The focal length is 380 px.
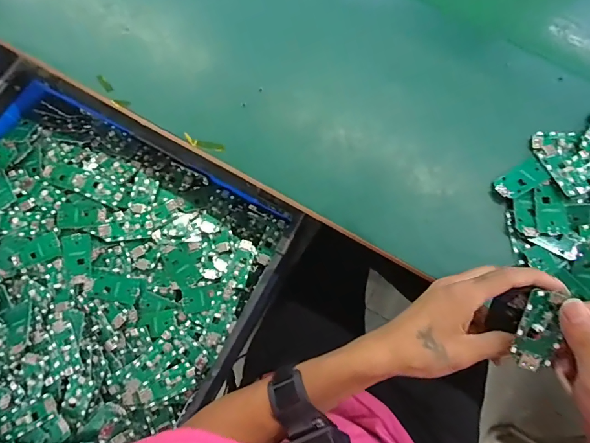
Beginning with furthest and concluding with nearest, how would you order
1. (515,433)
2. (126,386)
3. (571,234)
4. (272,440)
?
(515,433) → (126,386) → (571,234) → (272,440)

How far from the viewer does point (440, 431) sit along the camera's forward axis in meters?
0.52

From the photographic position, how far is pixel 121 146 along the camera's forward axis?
20.79 inches

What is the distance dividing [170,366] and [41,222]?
9.86 inches

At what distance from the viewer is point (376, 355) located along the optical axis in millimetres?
320

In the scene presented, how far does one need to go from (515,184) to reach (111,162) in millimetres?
501

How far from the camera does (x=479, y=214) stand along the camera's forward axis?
1.404 feet

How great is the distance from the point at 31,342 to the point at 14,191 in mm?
198

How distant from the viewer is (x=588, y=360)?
0.888 feet

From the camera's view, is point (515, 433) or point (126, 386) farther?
point (515, 433)

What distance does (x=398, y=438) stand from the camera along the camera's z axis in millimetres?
486

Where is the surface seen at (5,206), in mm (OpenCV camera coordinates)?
(-380, -19, 499)

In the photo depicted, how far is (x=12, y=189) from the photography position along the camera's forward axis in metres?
0.51

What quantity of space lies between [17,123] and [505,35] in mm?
936

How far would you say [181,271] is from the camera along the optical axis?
49.4 centimetres

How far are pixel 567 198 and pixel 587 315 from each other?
0.566ft

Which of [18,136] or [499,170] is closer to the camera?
[499,170]

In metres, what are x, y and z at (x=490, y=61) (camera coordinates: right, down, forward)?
(0.233, -0.191, 0.454)

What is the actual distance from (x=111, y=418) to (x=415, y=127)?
48.9 centimetres

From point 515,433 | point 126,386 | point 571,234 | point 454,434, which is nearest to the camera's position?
point 571,234

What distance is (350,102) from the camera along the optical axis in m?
0.49

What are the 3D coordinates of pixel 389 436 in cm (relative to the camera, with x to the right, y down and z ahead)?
(12.1, 27.4, 48.3)

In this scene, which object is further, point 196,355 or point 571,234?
point 196,355
